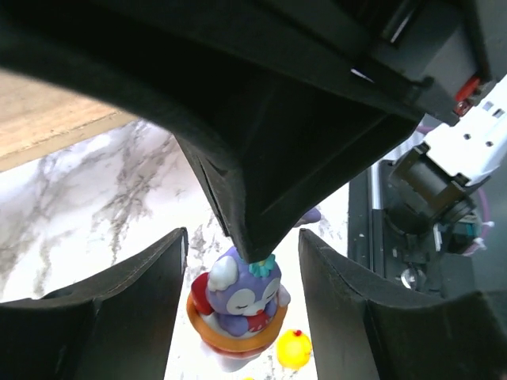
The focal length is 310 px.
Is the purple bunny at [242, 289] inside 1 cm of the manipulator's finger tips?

no

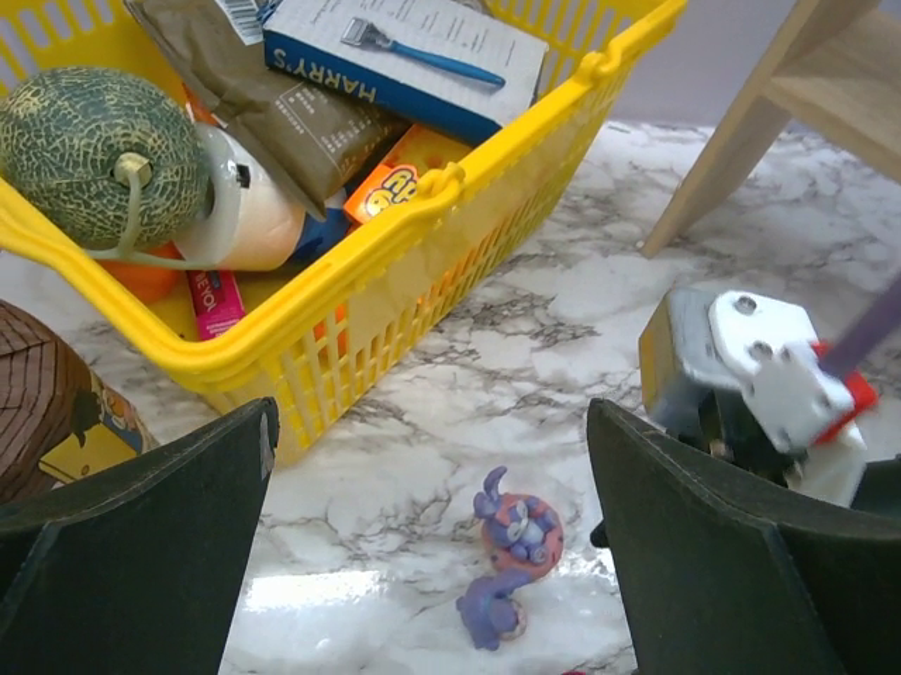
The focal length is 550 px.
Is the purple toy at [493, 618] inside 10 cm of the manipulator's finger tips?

no

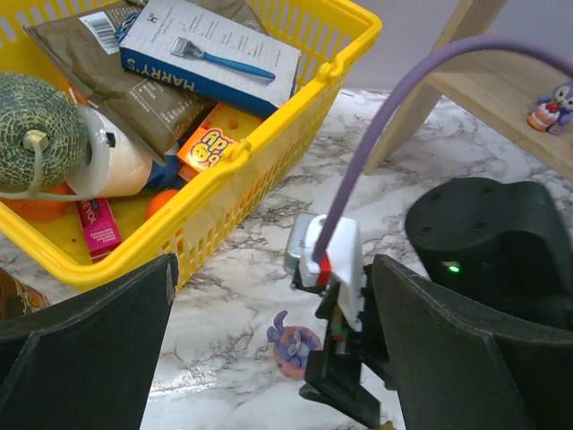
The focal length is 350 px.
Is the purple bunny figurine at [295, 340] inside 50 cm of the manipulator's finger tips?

yes

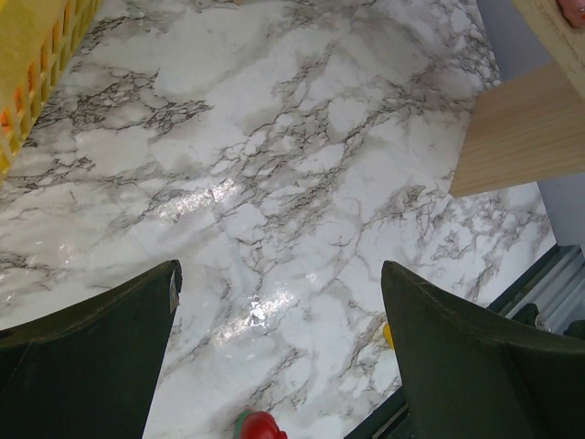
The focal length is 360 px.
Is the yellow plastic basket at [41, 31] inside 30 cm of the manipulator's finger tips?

yes

